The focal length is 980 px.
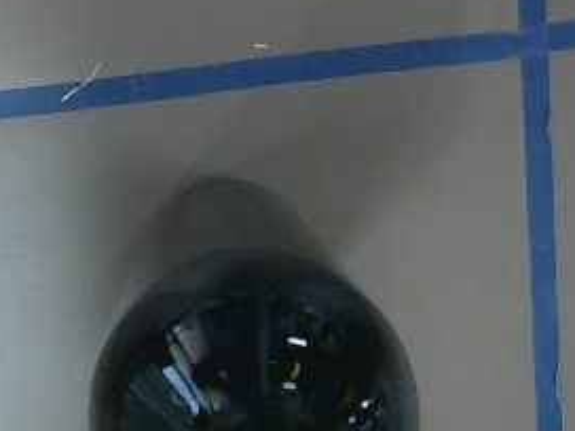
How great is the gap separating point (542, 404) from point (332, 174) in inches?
4.74

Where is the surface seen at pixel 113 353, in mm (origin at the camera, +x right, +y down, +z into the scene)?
(-37, 29, 204)

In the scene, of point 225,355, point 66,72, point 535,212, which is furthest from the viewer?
point 535,212

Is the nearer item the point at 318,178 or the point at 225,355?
the point at 225,355

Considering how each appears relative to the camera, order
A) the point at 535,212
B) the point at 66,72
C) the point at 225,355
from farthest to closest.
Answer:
the point at 535,212 > the point at 66,72 > the point at 225,355

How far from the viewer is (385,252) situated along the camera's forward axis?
0.36 m

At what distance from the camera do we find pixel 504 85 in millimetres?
356

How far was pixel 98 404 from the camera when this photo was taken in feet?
0.67

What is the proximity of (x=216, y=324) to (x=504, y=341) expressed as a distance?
0.20m

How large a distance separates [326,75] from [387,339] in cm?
15.6

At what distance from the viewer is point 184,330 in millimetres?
198

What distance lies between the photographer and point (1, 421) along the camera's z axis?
0.36 m

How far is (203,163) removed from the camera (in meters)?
0.35

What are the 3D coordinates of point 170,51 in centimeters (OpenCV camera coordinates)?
(-4.1, -5.7, 34.2)

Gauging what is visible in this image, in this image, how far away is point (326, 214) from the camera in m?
0.36

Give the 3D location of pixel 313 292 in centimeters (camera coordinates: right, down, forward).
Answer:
(0.5, 1.6, 20.6)

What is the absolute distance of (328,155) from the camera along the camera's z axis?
35.4cm

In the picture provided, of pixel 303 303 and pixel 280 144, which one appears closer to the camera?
pixel 303 303

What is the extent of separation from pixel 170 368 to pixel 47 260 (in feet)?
0.55

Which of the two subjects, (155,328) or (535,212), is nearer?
(155,328)

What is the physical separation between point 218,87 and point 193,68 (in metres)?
0.01

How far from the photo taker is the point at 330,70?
0.35m

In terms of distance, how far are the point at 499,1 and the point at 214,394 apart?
0.21 m
